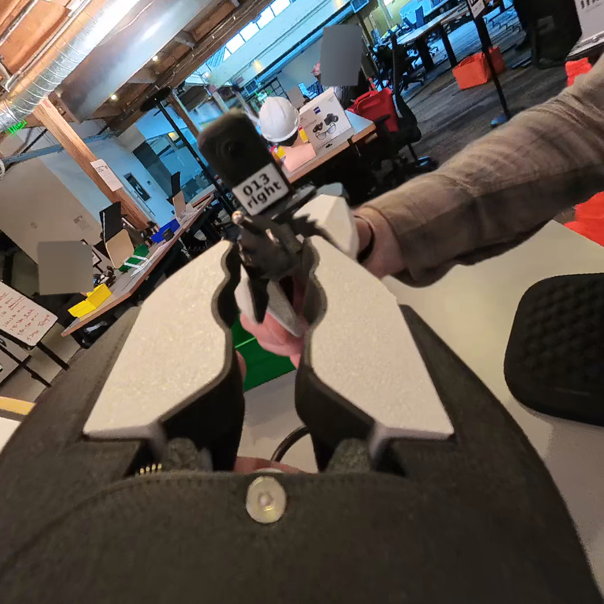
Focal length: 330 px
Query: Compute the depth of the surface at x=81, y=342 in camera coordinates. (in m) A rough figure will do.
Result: 2.8 m
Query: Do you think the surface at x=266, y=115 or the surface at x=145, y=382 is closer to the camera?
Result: The surface at x=145, y=382
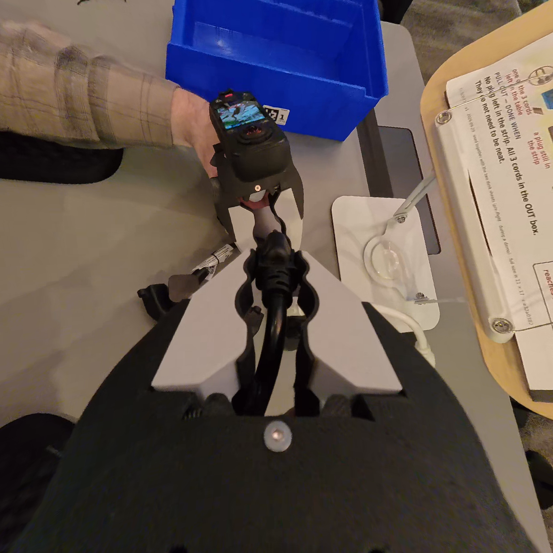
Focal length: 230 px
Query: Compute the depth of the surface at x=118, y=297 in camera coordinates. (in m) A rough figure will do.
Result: 0.3 m
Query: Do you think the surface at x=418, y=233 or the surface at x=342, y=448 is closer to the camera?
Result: The surface at x=342, y=448
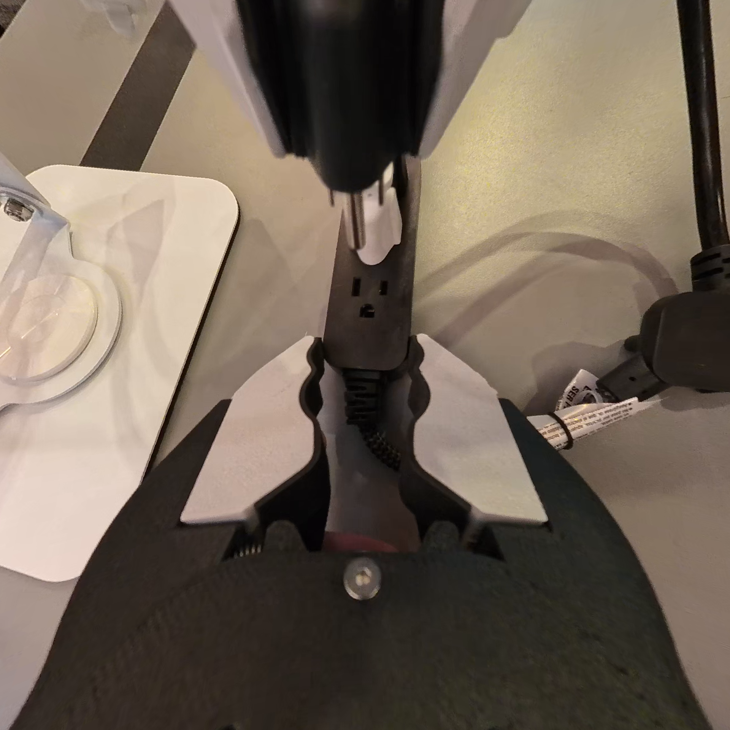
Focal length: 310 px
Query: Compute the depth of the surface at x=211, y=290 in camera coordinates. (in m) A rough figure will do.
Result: 0.2 m
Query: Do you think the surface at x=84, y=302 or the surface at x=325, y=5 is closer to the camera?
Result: The surface at x=325, y=5
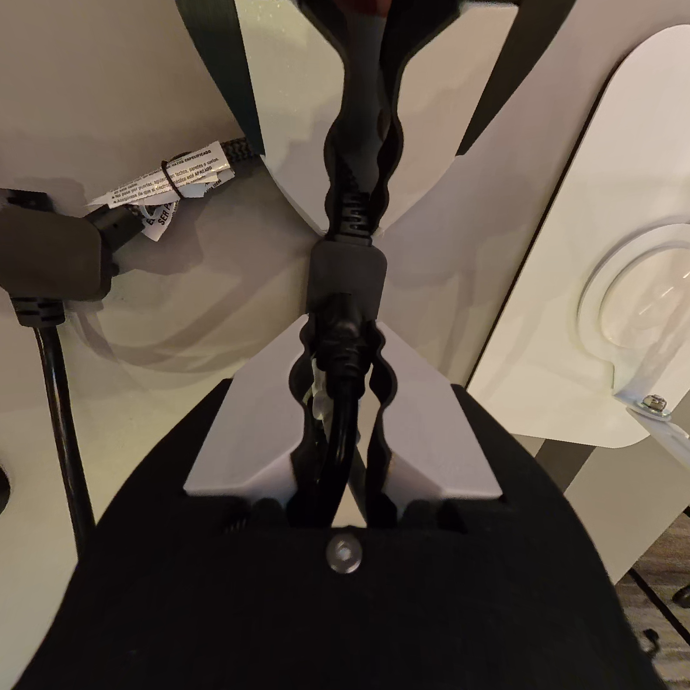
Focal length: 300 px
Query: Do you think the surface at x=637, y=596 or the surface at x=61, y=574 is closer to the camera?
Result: The surface at x=61, y=574
